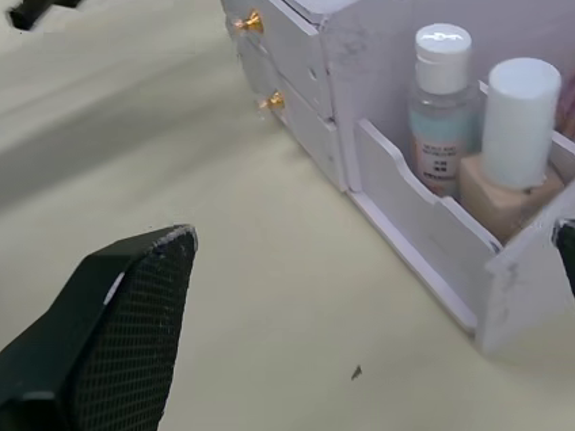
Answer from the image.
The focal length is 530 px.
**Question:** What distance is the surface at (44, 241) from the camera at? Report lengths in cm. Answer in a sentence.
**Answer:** Relative to the camera, the surface at (44, 241) sits at a depth of 34 cm.

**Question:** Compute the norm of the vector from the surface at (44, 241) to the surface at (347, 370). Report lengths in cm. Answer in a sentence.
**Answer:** The segment joining the surface at (44, 241) and the surface at (347, 370) has a length of 21 cm.

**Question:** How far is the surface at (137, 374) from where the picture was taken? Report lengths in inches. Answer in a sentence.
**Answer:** The z-distance from the camera to the surface at (137, 374) is 3 in.

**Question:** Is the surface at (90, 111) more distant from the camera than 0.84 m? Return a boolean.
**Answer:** false

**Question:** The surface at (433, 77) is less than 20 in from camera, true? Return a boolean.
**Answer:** true

